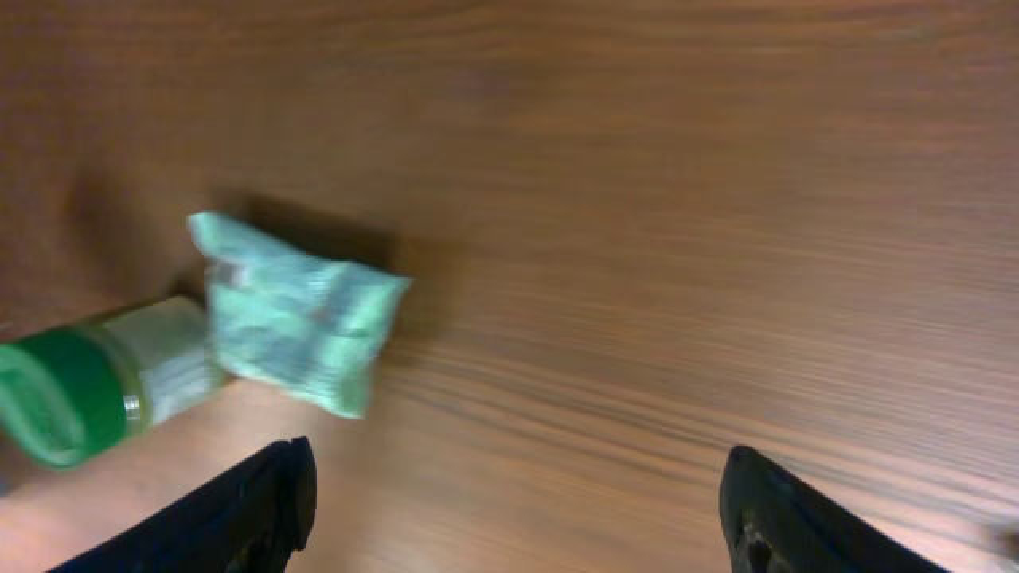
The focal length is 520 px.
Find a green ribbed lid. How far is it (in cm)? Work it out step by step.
Position in the image: (61, 398)
Opposite edges: (39, 335), (78, 463)
Size in the image = sqrt((78 - 39)^2 + (463 - 335)^2) = 134 px
True size ≈ 6.3 cm
Distance = focal length * true size / size in the image = 520 * 6.3 / 134 = 24.4 cm
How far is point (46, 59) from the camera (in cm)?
29.6
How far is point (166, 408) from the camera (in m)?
0.269
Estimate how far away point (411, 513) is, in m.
0.284
